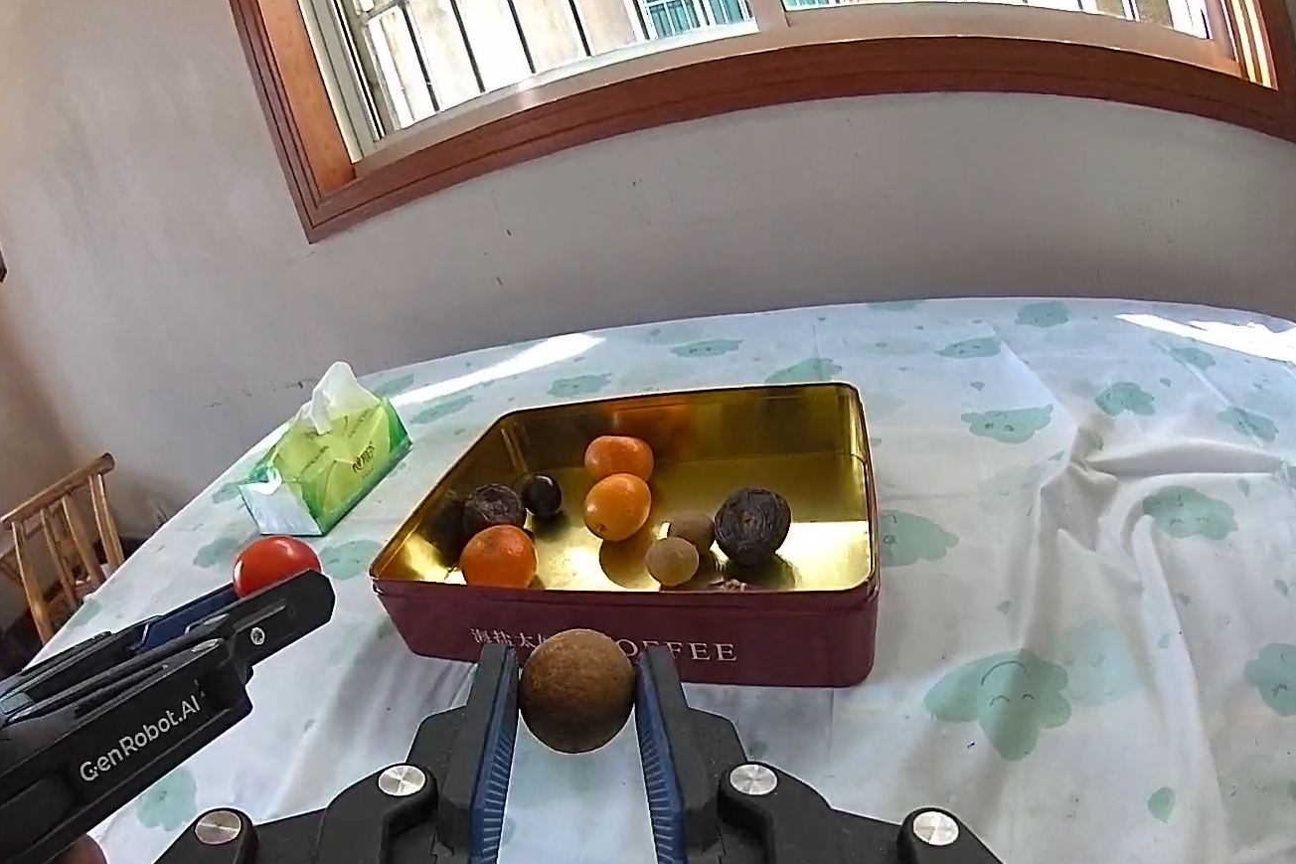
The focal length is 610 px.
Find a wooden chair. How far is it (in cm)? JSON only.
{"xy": [62, 528], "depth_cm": 101.7}
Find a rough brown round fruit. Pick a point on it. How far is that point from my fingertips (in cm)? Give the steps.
Where the fingertips would meet: pixel (581, 678), depth ≈ 12.9 cm
Rough brown round fruit: pixel (577, 705), depth ≈ 11.1 cm
Forward = object depth - fingertip depth = 11.1 - 12.9 = -1.8 cm
Right of the fingertips ≈ -0.1 cm
Down from the fingertips ≈ 0.0 cm
Straight-line distance = √(forward² + right² + down²) = √((-1.8)² + (-0.1)² + 0.0²) = 1.8 cm
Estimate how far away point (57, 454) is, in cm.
205.9
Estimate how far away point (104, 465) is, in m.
0.982
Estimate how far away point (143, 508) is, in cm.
182.2
